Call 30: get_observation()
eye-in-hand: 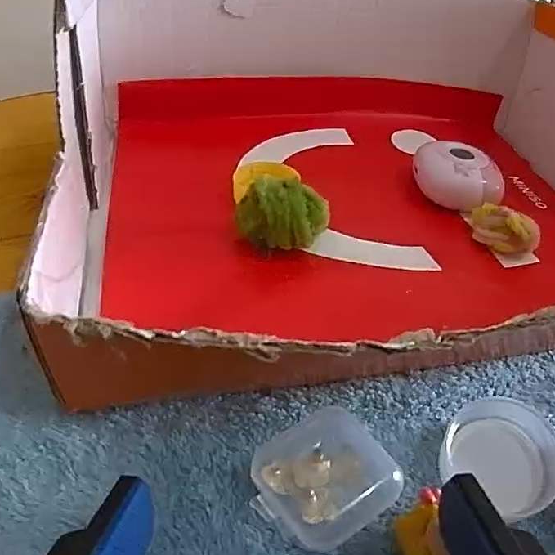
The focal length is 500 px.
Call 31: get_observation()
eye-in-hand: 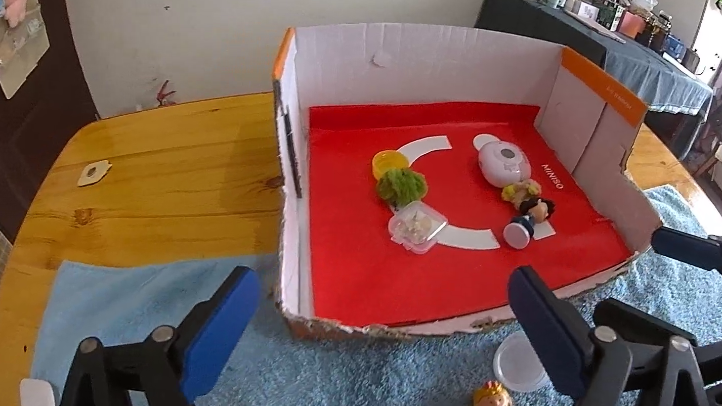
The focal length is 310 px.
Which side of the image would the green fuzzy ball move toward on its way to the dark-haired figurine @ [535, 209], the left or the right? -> right
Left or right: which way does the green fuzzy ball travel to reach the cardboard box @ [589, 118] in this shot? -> right
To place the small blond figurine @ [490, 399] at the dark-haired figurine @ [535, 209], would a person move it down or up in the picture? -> up
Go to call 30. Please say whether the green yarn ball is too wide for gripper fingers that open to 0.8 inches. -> yep
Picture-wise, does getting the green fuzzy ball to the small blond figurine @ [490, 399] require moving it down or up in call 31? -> down
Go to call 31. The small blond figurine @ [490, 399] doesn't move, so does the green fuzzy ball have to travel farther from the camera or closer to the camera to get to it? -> closer
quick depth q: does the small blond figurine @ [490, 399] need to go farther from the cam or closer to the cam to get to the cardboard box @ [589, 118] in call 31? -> farther
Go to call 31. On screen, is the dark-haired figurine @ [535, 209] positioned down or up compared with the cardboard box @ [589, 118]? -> down
